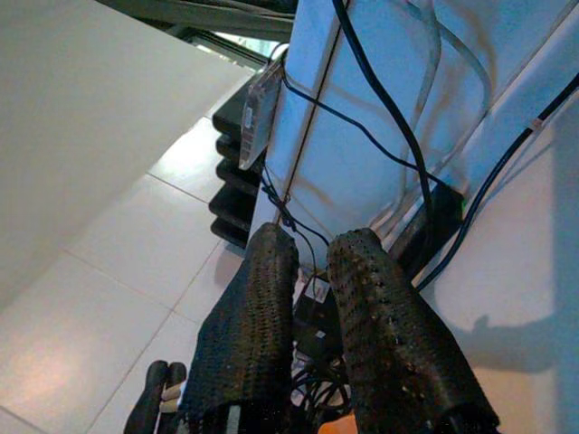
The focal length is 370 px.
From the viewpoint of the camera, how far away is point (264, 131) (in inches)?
16.56

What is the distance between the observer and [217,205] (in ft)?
2.440

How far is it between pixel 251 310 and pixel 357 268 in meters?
0.026

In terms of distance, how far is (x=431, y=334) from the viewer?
0.205 feet

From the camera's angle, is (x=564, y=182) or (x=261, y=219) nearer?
(x=564, y=182)

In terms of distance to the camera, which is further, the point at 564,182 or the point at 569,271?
the point at 564,182

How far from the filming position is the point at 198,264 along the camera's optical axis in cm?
84.3

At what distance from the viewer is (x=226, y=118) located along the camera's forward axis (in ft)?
1.728

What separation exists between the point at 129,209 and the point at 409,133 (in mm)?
767

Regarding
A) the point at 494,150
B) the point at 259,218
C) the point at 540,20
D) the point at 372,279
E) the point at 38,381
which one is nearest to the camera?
the point at 372,279

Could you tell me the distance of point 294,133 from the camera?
435mm

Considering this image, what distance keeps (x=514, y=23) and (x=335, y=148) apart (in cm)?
21.4

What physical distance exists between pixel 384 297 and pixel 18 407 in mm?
861

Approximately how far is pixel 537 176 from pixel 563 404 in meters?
0.172

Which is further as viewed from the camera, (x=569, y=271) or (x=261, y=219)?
(x=261, y=219)

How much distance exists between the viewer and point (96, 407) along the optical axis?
26.85 inches

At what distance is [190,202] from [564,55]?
0.797 metres

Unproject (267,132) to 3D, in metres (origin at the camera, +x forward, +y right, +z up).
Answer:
(0.428, -0.026, 0.097)

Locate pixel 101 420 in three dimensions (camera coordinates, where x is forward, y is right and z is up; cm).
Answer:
(67.3, -35.2, -38.9)

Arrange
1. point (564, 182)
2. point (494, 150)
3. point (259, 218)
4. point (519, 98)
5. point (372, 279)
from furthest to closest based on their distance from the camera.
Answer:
point (259, 218)
point (494, 150)
point (519, 98)
point (564, 182)
point (372, 279)

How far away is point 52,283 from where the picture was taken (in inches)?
30.66

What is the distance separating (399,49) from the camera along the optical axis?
1.067 ft

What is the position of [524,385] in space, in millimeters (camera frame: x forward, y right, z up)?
(193, 127, -93)
